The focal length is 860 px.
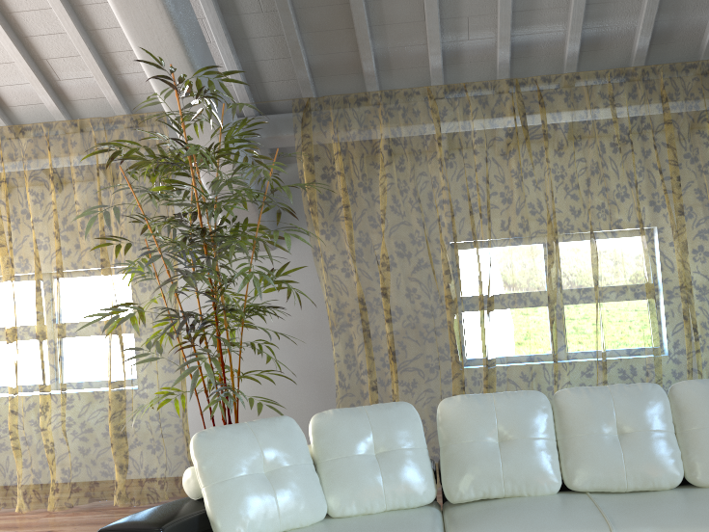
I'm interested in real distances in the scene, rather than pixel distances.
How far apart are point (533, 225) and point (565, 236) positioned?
436mm

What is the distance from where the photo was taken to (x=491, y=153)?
37.7 feet

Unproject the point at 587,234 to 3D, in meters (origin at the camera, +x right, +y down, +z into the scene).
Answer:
(3.01, -0.40, 10.99)

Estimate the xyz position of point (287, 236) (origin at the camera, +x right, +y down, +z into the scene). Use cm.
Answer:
(-32, -14, 416)

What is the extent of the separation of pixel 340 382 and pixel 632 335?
12.7 ft

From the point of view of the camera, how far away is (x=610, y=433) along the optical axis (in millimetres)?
3447

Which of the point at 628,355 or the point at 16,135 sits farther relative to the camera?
the point at 16,135

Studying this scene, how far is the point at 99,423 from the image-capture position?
43.2 ft

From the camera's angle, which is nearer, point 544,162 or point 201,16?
point 201,16

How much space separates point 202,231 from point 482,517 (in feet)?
6.50

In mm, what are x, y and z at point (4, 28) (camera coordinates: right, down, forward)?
(-2077, -1412, 5103)

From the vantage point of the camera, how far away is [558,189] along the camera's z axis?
11.1 m

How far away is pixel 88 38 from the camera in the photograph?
206 inches

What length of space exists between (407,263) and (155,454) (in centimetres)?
430

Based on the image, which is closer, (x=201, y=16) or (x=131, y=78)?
(x=201, y=16)

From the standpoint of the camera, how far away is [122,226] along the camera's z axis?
39.1 feet

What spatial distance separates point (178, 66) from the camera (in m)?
4.64

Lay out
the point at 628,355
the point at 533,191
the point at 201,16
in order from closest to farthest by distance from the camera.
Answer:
1. the point at 201,16
2. the point at 628,355
3. the point at 533,191

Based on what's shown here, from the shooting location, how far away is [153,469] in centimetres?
1254

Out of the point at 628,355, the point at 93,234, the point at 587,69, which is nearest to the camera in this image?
the point at 587,69

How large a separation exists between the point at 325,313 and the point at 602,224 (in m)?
5.58

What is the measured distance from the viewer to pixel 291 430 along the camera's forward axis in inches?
135

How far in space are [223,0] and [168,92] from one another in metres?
0.84
